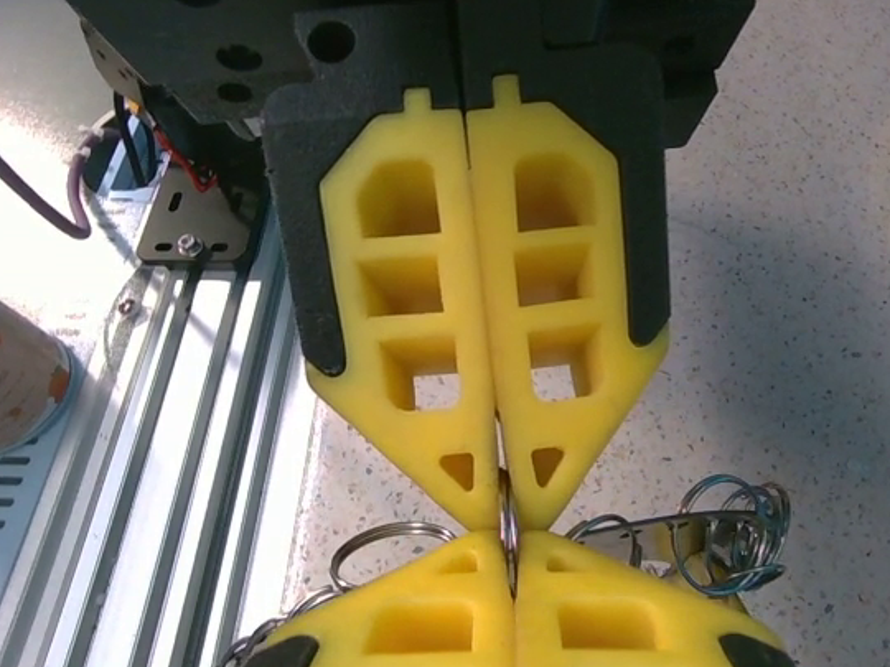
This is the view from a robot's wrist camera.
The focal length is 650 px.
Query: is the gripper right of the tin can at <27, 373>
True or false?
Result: True.
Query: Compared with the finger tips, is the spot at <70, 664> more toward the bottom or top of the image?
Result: Bottom.
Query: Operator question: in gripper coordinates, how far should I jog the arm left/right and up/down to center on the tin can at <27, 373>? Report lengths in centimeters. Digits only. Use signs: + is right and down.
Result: (-24, 9)
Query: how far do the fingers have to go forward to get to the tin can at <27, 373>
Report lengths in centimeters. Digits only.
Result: 21
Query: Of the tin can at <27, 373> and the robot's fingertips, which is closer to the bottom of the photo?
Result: The robot's fingertips.
